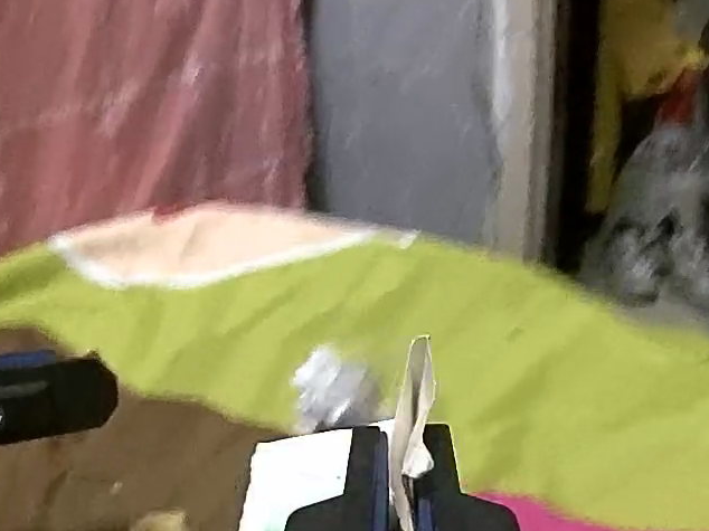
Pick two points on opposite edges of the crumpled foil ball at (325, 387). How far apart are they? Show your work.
Physical size ≈ 2.9 cm
Endpoints: (297, 392), (374, 381)
Size in the image = √((374 − 297)² + (392 − 381)²) = 78 px
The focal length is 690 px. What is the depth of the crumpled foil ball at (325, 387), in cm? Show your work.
Depth = focal length × physical size ÷ size in the image = 690 × 2.9 ÷ 78 = 25.7 cm
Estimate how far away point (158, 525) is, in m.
0.22
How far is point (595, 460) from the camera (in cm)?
24.1
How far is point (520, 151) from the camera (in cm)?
74.5
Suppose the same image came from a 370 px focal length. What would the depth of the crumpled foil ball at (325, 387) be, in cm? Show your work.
Depth = focal length × physical size ÷ size in the image = 370 × 2.9 ÷ 78 = 13.8 cm
